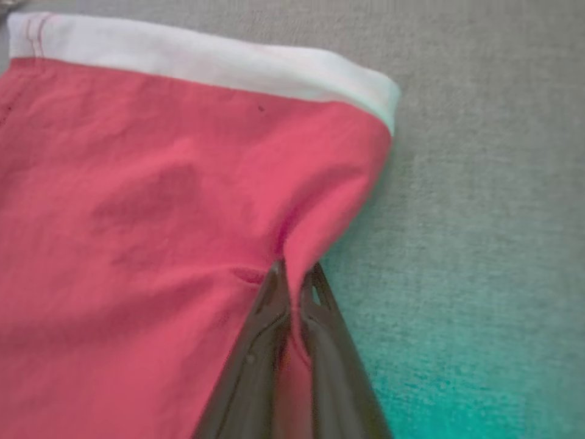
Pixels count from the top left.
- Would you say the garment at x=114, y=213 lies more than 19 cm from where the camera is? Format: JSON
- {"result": false}
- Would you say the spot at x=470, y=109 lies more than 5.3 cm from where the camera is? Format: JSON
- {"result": true}
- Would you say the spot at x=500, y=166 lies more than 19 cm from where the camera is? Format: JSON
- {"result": false}
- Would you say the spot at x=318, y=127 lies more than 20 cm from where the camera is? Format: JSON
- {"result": false}
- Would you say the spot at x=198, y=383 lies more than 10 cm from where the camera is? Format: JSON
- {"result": false}
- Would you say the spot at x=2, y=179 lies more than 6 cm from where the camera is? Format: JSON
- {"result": true}
